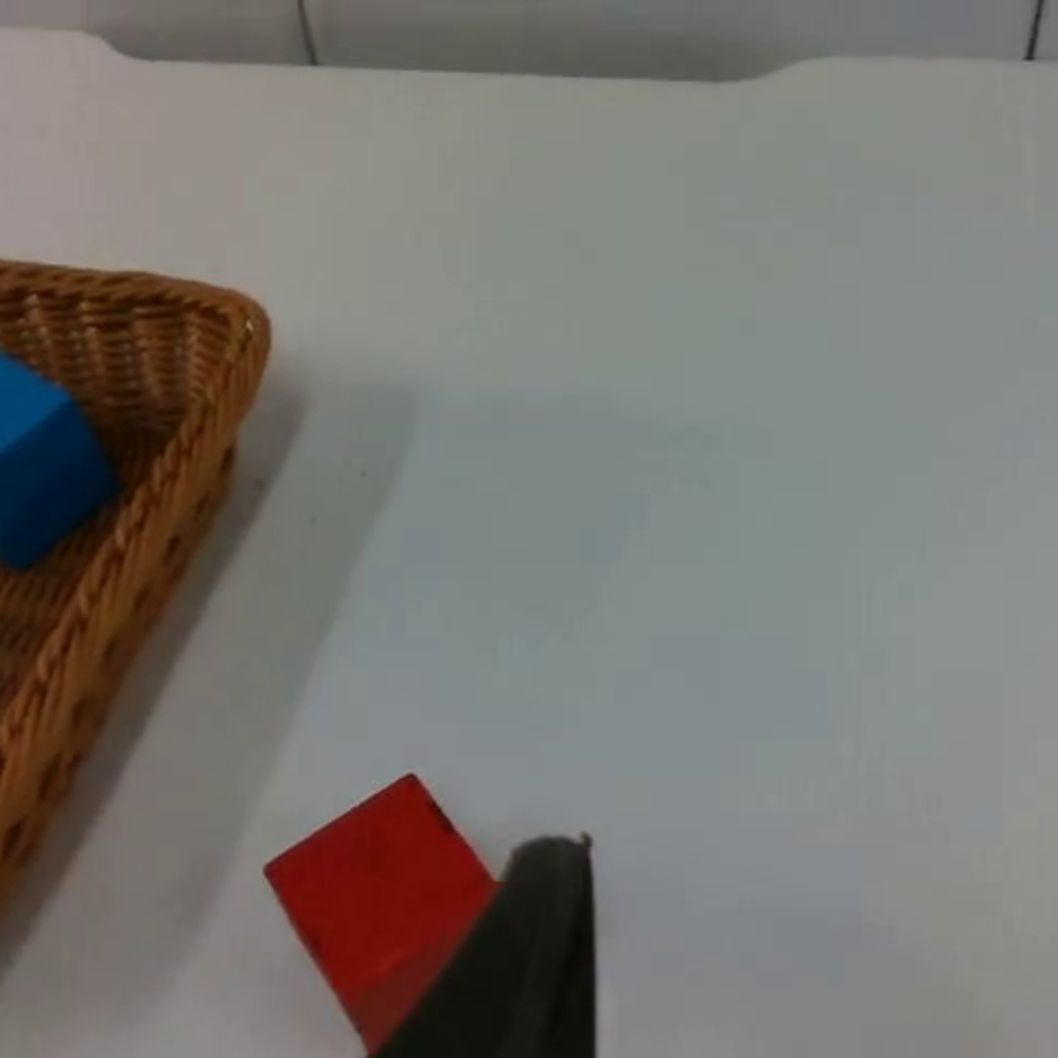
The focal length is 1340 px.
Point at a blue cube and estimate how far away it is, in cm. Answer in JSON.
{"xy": [25, 461], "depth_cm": 48.1}
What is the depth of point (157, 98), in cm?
73.0
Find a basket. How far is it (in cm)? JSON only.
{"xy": [162, 358], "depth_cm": 53.4}
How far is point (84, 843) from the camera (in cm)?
43.9
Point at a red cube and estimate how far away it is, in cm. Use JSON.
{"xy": [382, 891], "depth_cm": 37.0}
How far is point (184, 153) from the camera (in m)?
0.69
